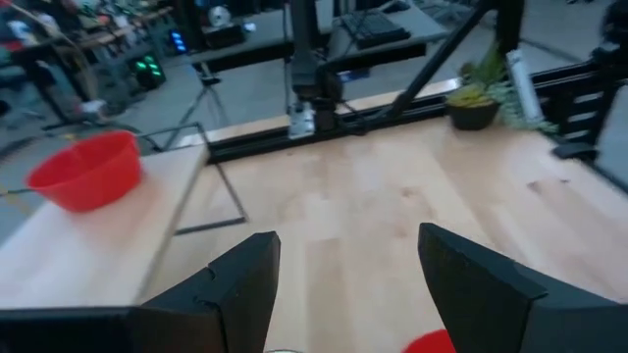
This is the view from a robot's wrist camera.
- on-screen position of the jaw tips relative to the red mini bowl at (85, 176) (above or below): below
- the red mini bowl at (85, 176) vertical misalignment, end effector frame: 5.0 centimetres down
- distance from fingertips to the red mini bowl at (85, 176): 31.9 centimetres
